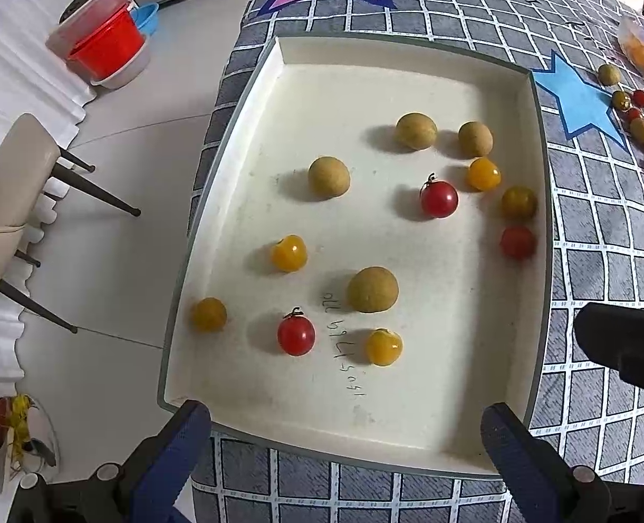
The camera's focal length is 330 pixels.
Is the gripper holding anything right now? No, nothing
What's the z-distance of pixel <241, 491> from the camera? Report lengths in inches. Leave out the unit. 6.8
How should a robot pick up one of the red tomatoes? Gently, without squeezing hard
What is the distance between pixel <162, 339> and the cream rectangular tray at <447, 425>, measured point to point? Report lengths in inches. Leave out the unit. 32.8
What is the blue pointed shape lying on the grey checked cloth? It is a blue star-shaped cutout.
